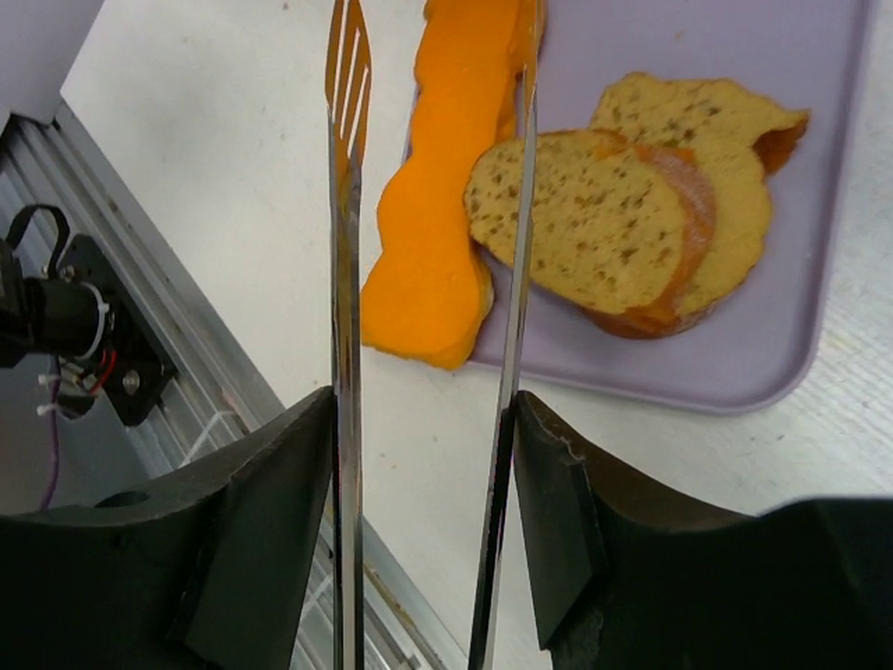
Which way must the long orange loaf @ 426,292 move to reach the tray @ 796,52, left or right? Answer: Right
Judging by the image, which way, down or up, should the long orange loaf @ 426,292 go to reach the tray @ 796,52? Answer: Up
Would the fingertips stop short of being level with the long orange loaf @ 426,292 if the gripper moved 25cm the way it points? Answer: No
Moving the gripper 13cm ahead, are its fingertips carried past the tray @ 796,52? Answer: No
